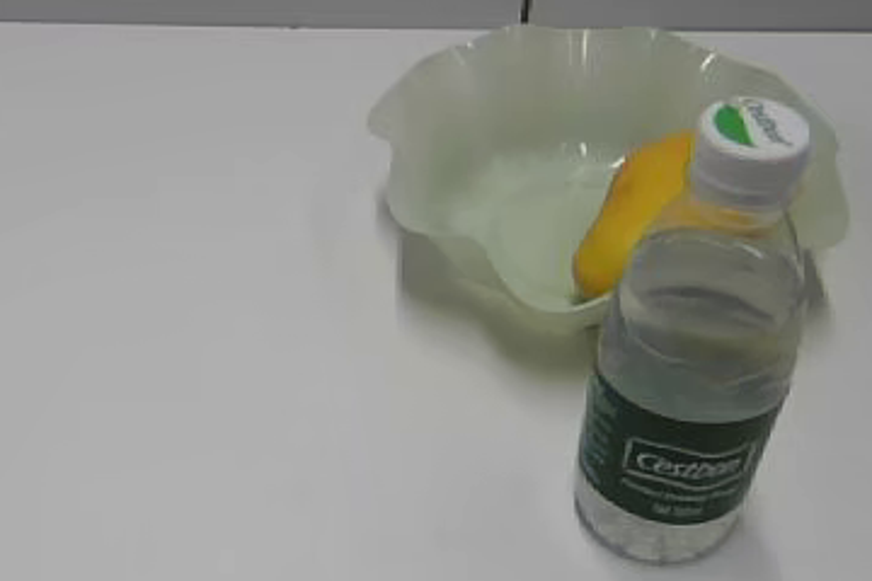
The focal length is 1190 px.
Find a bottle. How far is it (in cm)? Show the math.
Pixel: (706, 320)
Edge pixels: (609, 306), (794, 352)
Span in the image = √((794 − 609)² + (352 − 306)²) = 191 px
Actual span ≈ 5.8 cm
Distance = focal length × actual span ÷ span in the image = 1190 × 5.8 ÷ 191 = 36.1 cm
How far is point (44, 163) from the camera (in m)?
0.60
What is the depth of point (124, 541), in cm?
43.4
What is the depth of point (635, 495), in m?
0.41
